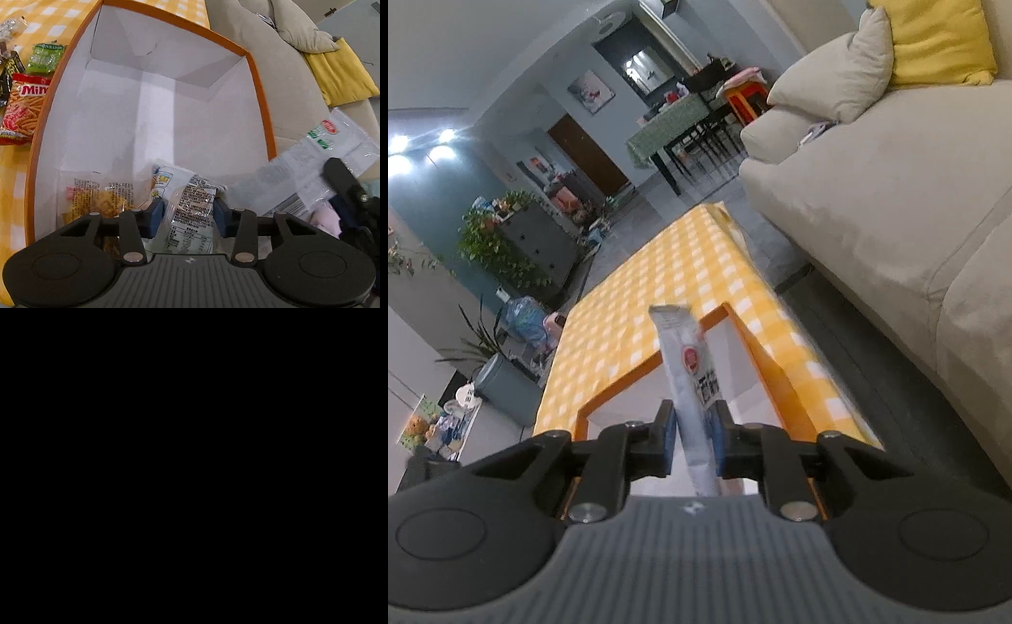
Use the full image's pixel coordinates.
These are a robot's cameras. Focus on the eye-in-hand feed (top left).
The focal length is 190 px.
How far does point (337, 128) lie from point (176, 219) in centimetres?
14.2

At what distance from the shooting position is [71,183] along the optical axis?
173 mm

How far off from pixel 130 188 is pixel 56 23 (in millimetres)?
309

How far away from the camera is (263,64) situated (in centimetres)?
52.7

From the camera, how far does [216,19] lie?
2.284 feet

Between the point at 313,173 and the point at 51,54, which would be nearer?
the point at 313,173

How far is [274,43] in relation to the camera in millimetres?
632

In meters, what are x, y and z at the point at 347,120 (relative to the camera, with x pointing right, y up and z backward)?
(0.130, 0.029, -0.114)

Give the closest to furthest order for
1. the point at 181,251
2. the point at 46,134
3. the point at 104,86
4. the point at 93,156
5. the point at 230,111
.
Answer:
the point at 46,134, the point at 181,251, the point at 93,156, the point at 104,86, the point at 230,111

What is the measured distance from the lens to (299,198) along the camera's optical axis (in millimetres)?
108

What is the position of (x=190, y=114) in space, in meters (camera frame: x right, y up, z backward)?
(0.000, 0.060, -0.282)

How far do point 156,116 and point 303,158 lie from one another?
19.2 centimetres

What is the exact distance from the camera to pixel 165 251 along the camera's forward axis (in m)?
0.123

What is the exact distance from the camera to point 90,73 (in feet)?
0.704

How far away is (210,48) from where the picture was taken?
0.226 meters

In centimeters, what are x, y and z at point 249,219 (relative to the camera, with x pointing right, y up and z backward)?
(3.0, -3.3, -8.7)

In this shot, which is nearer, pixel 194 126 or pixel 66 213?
pixel 66 213

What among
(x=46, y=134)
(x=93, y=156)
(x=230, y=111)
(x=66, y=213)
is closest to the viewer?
(x=46, y=134)

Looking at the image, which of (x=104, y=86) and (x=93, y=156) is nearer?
(x=93, y=156)

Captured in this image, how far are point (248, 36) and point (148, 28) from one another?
0.546 meters

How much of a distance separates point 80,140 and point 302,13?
1.283 meters

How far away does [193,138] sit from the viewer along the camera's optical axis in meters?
0.274

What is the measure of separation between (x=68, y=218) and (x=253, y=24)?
860 mm
